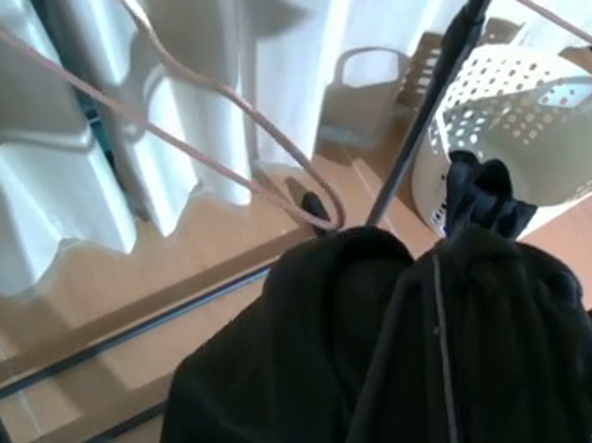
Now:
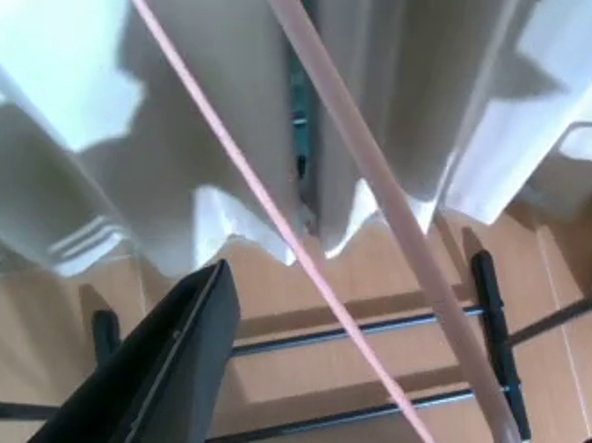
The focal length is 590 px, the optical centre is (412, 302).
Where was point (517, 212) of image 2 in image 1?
[327, 152]
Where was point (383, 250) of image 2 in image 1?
[217, 217]
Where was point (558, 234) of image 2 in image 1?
[372, 163]
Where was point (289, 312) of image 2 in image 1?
[143, 298]
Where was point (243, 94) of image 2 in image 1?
[13, 73]
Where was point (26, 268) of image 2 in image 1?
out of view
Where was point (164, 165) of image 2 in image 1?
out of view
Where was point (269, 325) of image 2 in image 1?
[128, 315]
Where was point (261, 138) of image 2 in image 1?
[48, 117]
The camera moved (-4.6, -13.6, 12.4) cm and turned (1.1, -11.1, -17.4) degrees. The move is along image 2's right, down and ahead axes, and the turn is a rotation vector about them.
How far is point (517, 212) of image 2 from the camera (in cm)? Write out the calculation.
Match in image 1: (327, 152)
Lens distortion: small
Corrected for the turn = (327, 152) rotated by (-1.1, 11.1, 17.4) degrees = (487, 163)
Parallax in y = 163 − 212 = -49 px
Pixels from centre = 163 − 302 = -139 px
Depth = (focal length × move down − pixels from centre × move ahead) / parallax = (590 × (-13.6) − (-139) × 12.4) / (-49) = (-8024 − (-1723.6)) / (-49) = -6300.4 / (-49) = 128.6 cm
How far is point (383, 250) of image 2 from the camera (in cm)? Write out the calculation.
Match in image 1: (217, 217)
Lens distortion: small
Corrected for the turn = (217, 217) rotated by (-1.1, 11.1, 17.4) degrees = (367, 196)
Parallax in y = 196 − 250 = -54 px
Pixels from centre = 196 − 302 = -106 px
Depth = (focal length × move down − pixels from centre × move ahead) / parallax = (590 × (-13.6) − (-106) × 12.4) / (-54) = (-8024 − (-1314.4)) / (-54) = -6709.6 / (-54) = 124.3 cm
